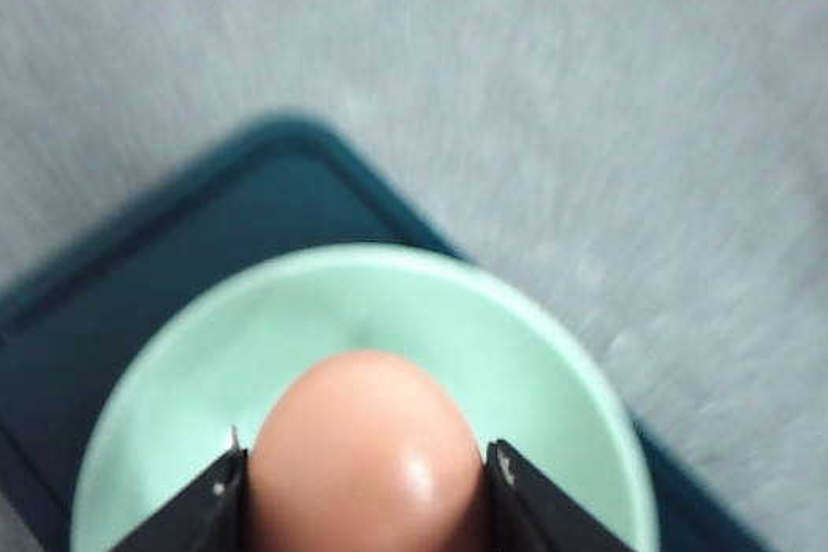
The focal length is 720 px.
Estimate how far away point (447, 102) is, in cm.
29.4
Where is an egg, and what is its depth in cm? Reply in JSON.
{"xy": [369, 510], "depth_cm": 10.5}
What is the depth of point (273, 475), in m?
0.11
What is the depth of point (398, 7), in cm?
31.1
